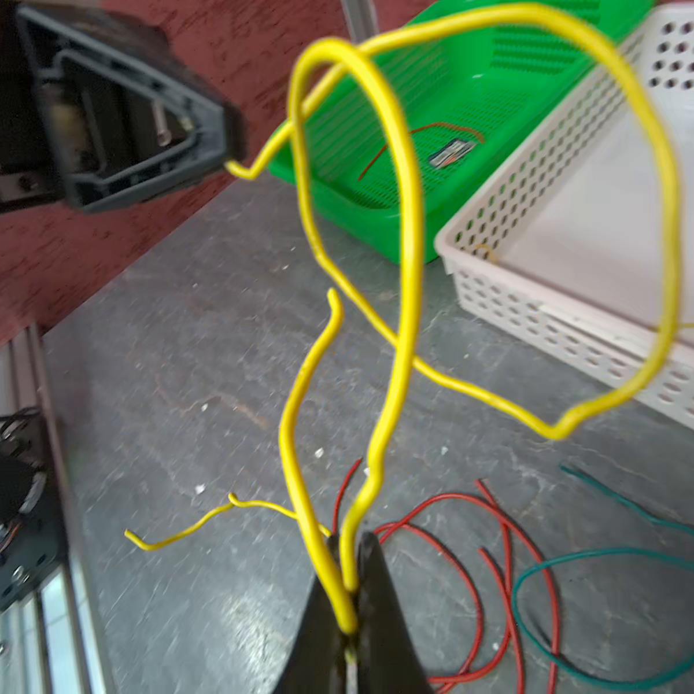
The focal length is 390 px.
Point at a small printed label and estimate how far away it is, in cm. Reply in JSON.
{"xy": [446, 155], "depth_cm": 47.9}
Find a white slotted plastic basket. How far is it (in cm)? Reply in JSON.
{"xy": [550, 208], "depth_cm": 38.3}
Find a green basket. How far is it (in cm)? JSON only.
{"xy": [484, 80], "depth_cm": 54.2}
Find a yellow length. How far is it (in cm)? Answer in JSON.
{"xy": [141, 543], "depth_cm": 34.1}
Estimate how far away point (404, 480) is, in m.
0.295
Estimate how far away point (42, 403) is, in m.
0.495
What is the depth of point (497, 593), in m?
0.240
